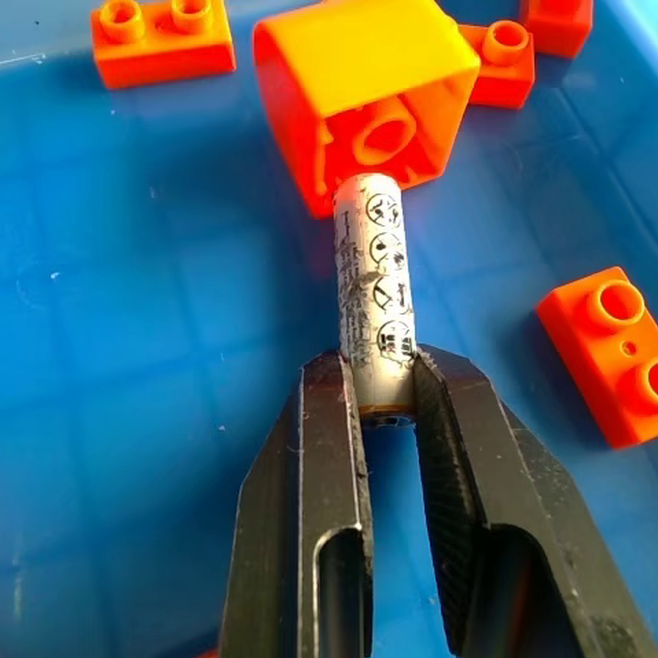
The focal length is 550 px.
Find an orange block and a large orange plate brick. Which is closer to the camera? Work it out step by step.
Orange block: at (147, 44), depth ≈ 13.1 cm
Large orange plate brick: at (639, 390), depth ≈ 9.8 cm
Depths: 9.8 < 13.1
Answer: large orange plate brick
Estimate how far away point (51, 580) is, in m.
0.099
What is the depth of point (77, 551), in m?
0.101
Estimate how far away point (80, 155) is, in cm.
13.2
